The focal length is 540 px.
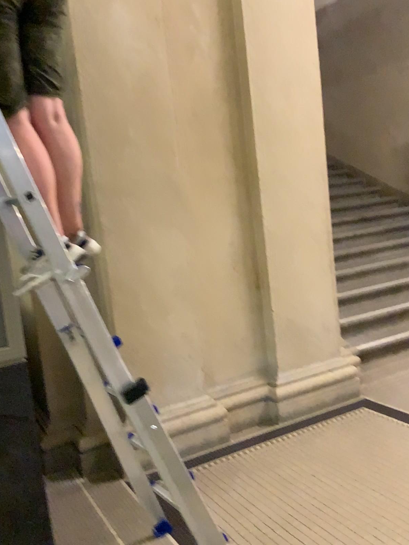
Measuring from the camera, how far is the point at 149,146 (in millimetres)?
3129

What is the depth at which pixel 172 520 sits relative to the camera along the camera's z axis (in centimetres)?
253

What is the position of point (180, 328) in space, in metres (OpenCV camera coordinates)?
(-0.15, 0.34, 3.33)

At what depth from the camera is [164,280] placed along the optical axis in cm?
323

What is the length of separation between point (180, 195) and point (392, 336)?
2569 millimetres

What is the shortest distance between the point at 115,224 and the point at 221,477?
1.49 m

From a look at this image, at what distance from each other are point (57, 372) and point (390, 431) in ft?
6.65

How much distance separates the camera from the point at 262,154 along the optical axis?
11.4 ft

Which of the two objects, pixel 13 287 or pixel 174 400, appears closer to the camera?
pixel 13 287

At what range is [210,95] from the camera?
340 cm

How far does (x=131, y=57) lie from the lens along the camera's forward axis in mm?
3040

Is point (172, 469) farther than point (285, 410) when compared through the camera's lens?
No

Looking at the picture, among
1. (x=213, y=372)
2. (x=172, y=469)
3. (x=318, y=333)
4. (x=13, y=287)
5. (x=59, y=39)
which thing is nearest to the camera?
(x=59, y=39)

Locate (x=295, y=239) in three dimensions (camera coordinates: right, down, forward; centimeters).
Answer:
(61, -22, 365)

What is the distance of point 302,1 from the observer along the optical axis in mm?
3558

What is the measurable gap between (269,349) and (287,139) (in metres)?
1.41

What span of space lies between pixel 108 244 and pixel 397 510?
6.42ft

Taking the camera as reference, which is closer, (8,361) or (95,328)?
(95,328)

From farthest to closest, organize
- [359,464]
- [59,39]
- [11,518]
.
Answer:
[359,464], [11,518], [59,39]

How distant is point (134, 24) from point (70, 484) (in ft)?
8.51

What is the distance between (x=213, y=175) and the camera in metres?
3.44

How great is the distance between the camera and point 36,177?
1720 mm

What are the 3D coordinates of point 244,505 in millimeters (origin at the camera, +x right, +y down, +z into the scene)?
(191, 1121, 2626)
